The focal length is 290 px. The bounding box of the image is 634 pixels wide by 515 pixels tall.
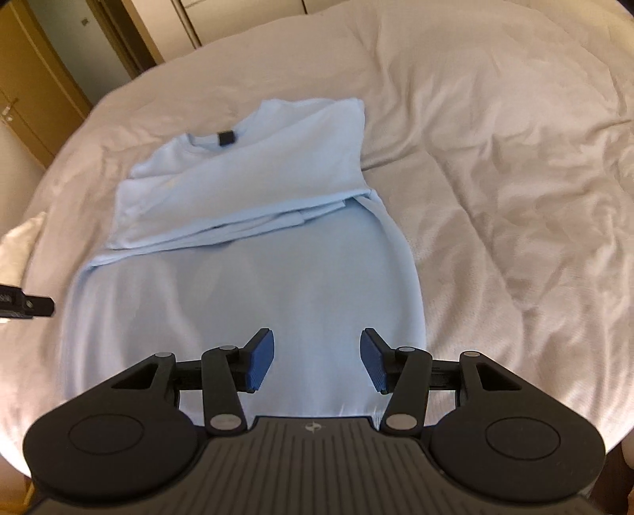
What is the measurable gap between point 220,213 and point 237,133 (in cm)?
23.5

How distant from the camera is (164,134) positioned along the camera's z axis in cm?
60.4

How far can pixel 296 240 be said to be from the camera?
30.9 cm

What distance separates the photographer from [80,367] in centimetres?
27.7

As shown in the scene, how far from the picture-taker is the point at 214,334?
0.866ft

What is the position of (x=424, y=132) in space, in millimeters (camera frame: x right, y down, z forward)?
(163, -201, 379)

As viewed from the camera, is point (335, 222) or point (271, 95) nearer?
point (335, 222)

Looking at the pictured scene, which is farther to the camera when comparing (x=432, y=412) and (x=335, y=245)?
(x=335, y=245)

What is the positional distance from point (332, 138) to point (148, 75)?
48.72 inches

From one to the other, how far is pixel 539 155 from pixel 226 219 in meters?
0.421

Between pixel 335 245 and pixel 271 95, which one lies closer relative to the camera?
pixel 335 245

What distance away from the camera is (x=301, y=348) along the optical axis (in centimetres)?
24.0

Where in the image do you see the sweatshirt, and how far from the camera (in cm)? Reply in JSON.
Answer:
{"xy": [253, 288], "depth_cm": 28.4}

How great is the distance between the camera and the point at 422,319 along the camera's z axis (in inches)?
8.75

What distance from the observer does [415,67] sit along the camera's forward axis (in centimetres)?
40.9

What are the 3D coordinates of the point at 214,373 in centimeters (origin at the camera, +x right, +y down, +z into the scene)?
(-2.9, 3.0, 7.9)

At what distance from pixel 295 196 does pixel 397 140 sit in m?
0.182

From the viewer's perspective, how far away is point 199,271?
0.312 metres
